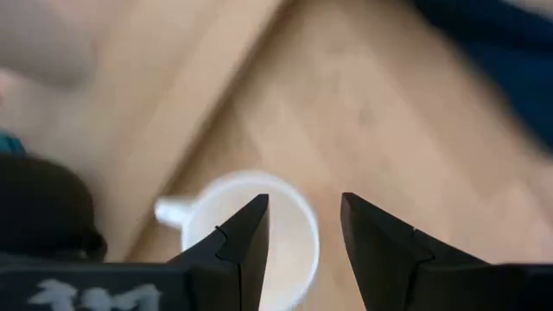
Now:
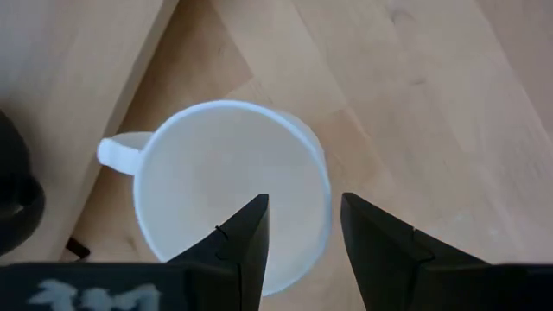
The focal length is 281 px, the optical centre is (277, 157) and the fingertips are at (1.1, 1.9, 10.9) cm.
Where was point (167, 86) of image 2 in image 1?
[199, 166]
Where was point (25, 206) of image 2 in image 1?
[90, 251]
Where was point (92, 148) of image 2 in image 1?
[144, 207]
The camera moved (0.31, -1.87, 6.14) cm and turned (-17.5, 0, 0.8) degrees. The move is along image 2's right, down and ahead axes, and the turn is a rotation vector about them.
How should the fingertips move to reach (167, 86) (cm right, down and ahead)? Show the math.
Same point in image 1: (199, 166)
Lens distortion: small
Corrected for the turn = (199, 166) rotated by (17.5, 0, -0.8) degrees = (196, 79)
Parallax in x = 196 - 167 = 29 px
Pixels from centre = 196 - 277 = -81 px
Depth = (focal length × move right - pixels from centre × move ahead) / parallax = (281 × 0.31 - (-81) × 6.14) / 29 = (87.11 - (-497.34)) / 29 = 584.45 / 29 = 20.2 cm
Right of the camera = (x - centre x) × depth / focal length = (167 - 277) × 20.2 / 281 = -7.9 cm
Down from the camera = (y - centre y) × depth / focal length = (86 - 157) × 20.2 / 281 = -5.1 cm
Offset = (right, down, depth) - fingertips = (-7.9, -5.1, 20.2) - (1.1, 1.9, 10.9) = (-9.0, -7.0, 9.3) cm
Between the fingers? no
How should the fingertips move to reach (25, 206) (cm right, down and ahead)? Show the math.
Same point in image 1: (90, 251)
Lens distortion: small
Corrected for the turn = (90, 251) rotated by (17.5, 0, -0.8) degrees = (101, 164)
Parallax in x = 101 - 25 = 76 px
Pixels from centre = 101 - 277 = -176 px
Depth = (focal length × move right - pixels from centre × move ahead) / parallax = (281 × 0.31 - (-176) × 6.14) / 76 = (87.11 - (-1080.64)) / 76 = 1167.75 / 76 = 15.4 cm
Right of the camera ≈ -14.0 cm
Down from the camera ≈ 2.7 cm
Offset = (right, down, depth) - fingertips = (-14.0, 2.7, 15.4) - (1.1, 1.9, 10.9) = (-15.1, 0.8, 4.5) cm
Between the fingers? no
